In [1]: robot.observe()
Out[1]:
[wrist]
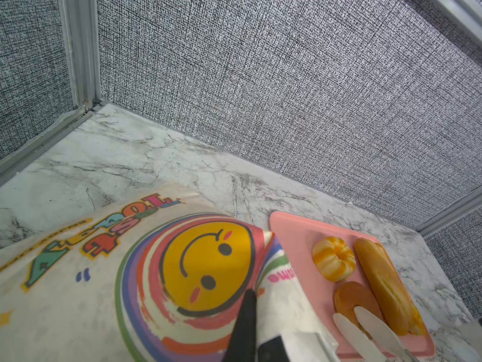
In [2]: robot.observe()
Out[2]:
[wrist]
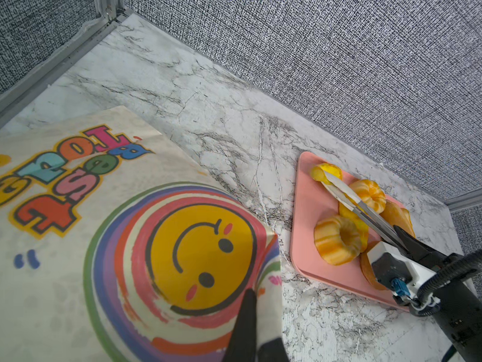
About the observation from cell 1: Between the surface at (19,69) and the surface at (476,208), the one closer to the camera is the surface at (19,69).
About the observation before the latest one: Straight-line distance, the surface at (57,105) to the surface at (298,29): 0.547 m.
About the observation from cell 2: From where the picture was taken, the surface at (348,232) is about 0.383 m away.
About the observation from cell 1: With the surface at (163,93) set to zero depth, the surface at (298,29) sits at -0.108 m.
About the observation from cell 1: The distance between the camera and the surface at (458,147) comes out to 0.557 m.
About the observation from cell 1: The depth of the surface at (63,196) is 0.335 m.
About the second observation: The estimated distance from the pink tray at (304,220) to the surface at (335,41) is 0.373 m.
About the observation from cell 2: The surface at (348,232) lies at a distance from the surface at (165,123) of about 0.396 m.
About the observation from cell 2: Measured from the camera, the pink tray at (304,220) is 0.403 m away.
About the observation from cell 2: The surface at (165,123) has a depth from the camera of 0.375 m.
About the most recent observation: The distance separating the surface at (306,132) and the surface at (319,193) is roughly 0.168 m.
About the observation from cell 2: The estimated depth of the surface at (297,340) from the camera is 0.306 m.
